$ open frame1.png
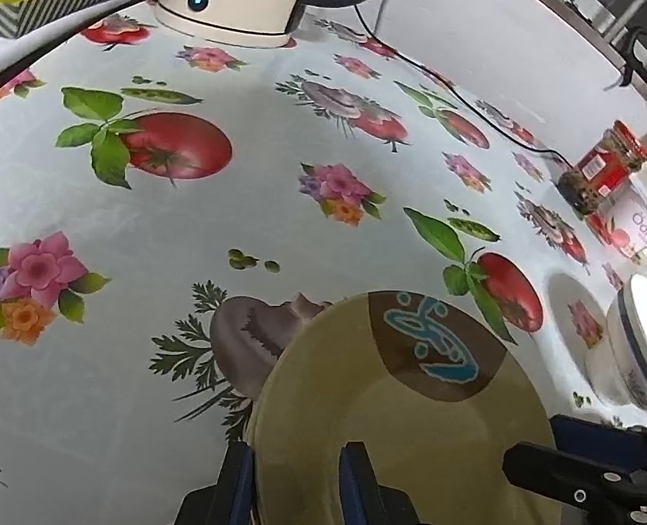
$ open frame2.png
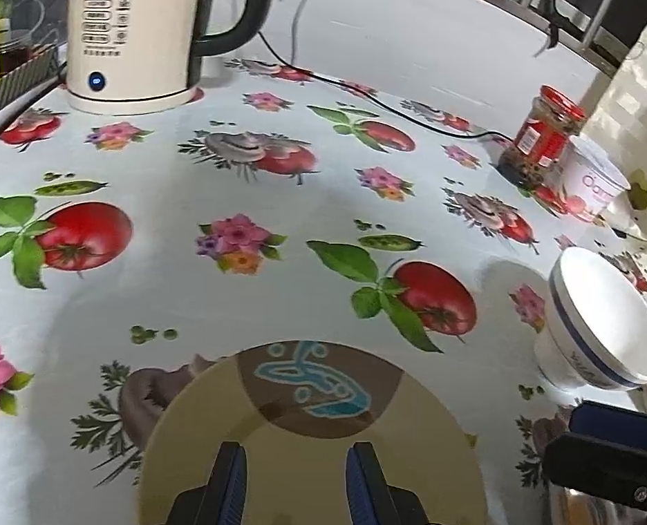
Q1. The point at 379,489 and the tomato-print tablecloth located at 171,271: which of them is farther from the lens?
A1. the tomato-print tablecloth located at 171,271

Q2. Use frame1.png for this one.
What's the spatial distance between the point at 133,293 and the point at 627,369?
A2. 0.297 meters

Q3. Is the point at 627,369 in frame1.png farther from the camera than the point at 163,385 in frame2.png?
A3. yes

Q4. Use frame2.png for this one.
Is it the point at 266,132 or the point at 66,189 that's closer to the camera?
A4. the point at 66,189

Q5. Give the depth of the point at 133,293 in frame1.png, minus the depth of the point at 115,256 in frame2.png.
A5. -0.074 meters

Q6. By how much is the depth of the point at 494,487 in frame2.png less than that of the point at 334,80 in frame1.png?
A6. 0.182 meters

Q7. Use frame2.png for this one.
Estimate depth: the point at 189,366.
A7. 0.203 meters

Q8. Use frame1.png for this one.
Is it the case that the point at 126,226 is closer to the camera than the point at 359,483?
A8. no

